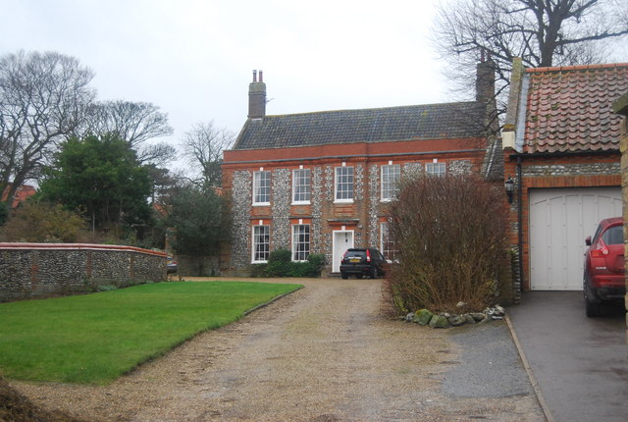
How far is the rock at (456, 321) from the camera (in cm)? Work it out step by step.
Opposite edges: (447, 319), (468, 319)
True size ≈ 39.9 cm
Apparent size = 468 − 447 = 21 px
Focal length ≈ 710 px
Distance = focal length × true size / apparent size = 710 × 39.9 / 21 = 1349.0 cm
